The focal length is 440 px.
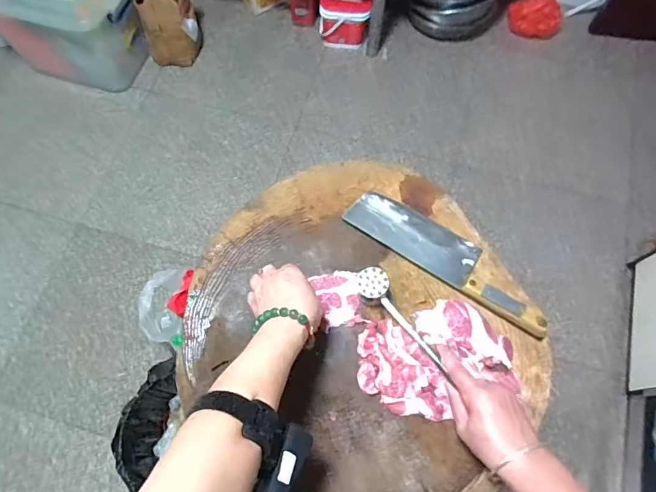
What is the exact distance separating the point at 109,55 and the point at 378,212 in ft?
4.539

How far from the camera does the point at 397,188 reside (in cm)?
65.1

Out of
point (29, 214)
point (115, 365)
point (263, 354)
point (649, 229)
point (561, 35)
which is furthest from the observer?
point (561, 35)

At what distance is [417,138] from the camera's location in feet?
5.484

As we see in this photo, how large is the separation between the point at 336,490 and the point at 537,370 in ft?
0.939

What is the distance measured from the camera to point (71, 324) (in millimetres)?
1301

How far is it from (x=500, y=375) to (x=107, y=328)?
1177 millimetres

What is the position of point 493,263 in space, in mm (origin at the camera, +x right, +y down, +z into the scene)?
(221, 27, 604)

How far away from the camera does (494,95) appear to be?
5.683ft

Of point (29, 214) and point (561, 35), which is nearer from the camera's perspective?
point (29, 214)

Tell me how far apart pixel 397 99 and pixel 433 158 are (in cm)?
29.6

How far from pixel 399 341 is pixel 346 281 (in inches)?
4.10

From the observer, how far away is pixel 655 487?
1.041 meters

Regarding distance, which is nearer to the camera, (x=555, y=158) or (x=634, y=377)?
(x=634, y=377)

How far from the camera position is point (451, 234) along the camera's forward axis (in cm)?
61.7

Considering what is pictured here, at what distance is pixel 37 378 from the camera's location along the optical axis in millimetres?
1241

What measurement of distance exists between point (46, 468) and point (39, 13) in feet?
4.606

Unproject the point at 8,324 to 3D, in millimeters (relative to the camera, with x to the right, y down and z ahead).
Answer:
(-982, 245, 1288)

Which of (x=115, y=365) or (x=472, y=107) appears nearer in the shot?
(x=115, y=365)

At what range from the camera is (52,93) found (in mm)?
1616

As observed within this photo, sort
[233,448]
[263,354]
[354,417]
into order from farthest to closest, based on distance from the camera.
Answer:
[354,417] → [263,354] → [233,448]

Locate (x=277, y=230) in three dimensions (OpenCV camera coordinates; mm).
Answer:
(-71, -19, 617)

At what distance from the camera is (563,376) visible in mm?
1319
